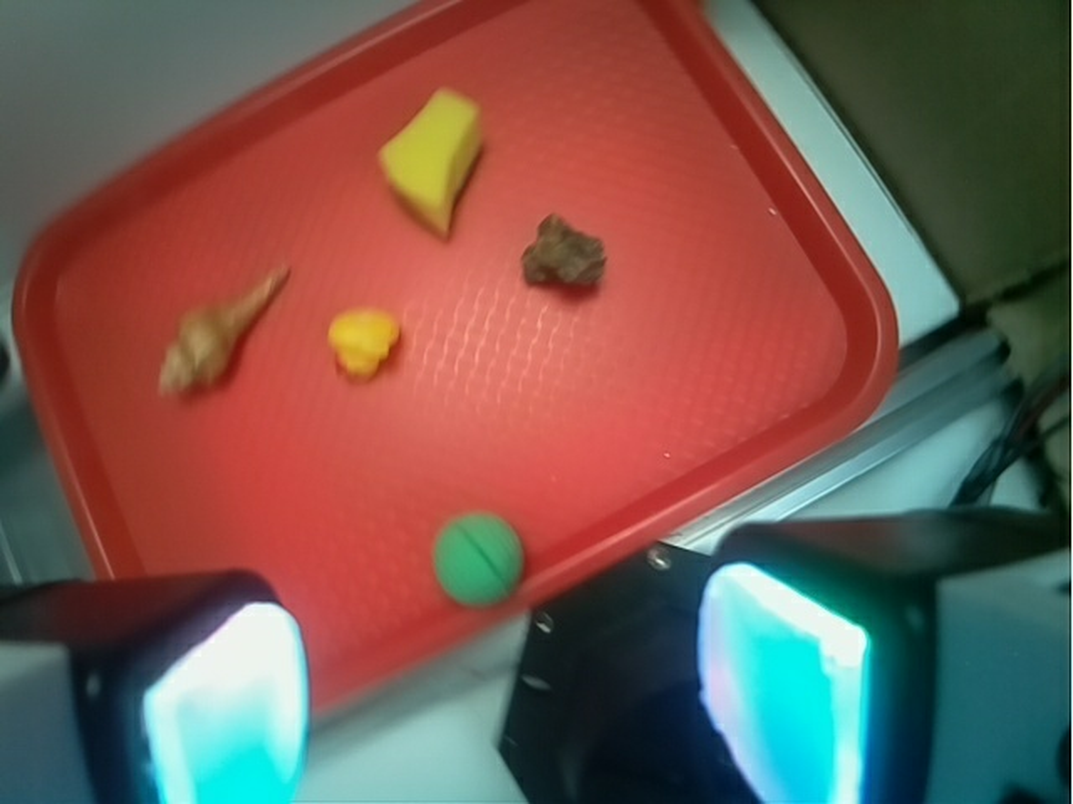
need width of the rock
(Unit: m) Number only.
0.036
